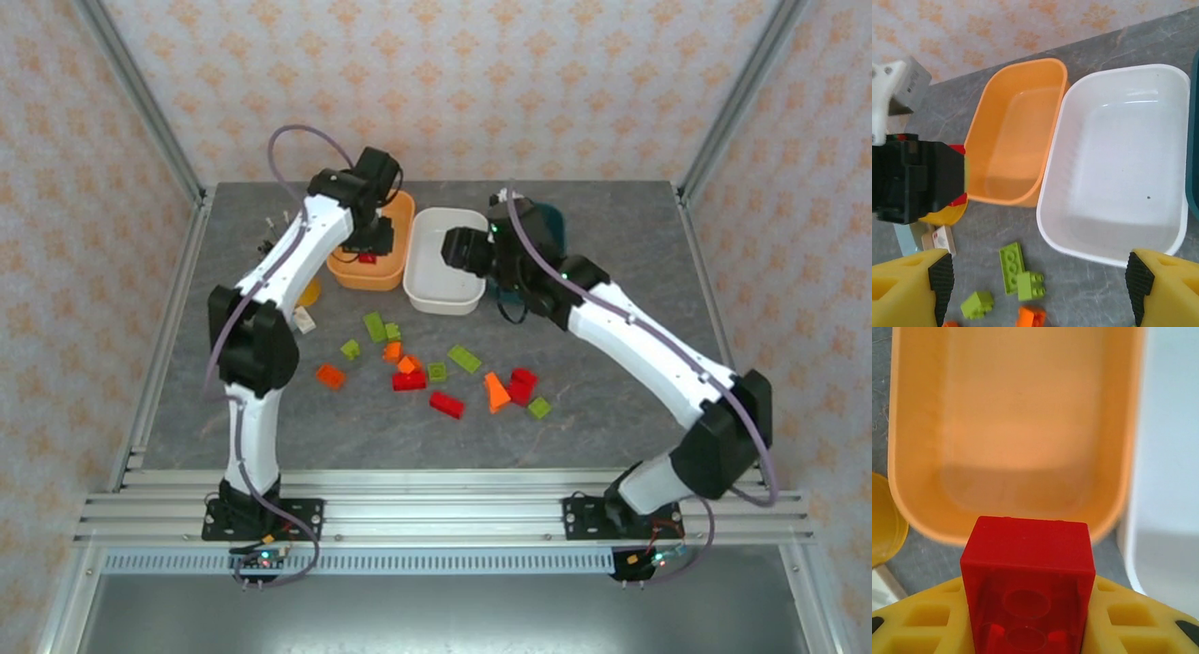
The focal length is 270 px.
> how far away is pixel (x=1175, y=576) from the camera in this shot
a) 24.2 centimetres b) 52.9 centimetres
a) 24.2 centimetres
> how far away is the squarish red brick seen at (x=1027, y=558) from the camera in this shot
a) 12.9 centimetres b) 6.4 centimetres
b) 6.4 centimetres
> how far away is pixel (x=1008, y=504) from the camera in this shot
a) 39.5 centimetres b) 14.7 centimetres c) 64.9 centimetres d) 24.1 centimetres
d) 24.1 centimetres
